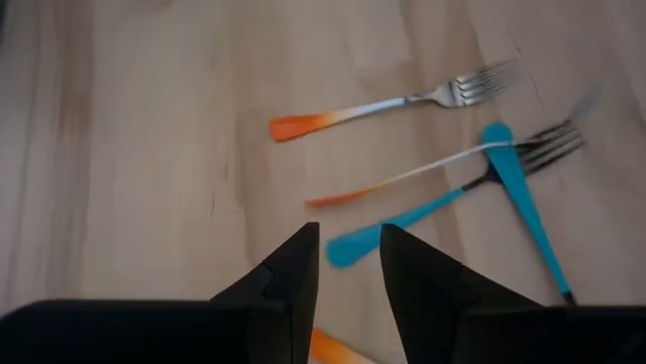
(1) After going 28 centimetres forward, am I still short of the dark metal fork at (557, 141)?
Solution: No
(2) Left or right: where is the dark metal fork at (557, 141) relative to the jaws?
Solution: right
